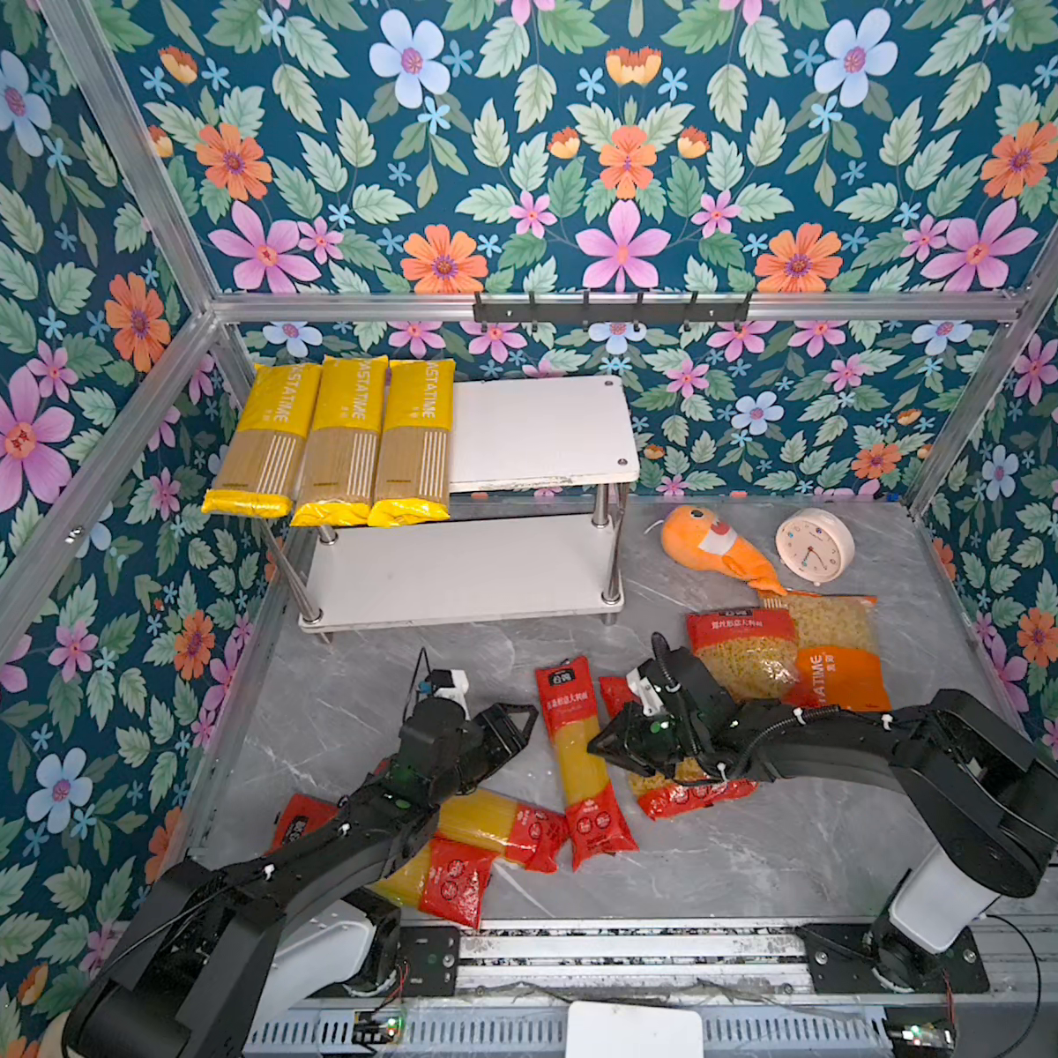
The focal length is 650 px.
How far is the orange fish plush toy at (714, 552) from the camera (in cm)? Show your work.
Physical size ≈ 19.9 cm
Edge pixels: (664, 515), (763, 588)
Apparent size = √((763 - 664)² + (588 - 515)²) = 123 px
Distance = focal length · physical size / apparent size = 650 · 19.9 / 123 = 105.2 cm
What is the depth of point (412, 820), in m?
0.645
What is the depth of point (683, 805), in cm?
84.4
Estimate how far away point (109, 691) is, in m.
0.798
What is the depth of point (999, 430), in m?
1.044
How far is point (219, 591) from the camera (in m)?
1.027
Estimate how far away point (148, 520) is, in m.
0.862
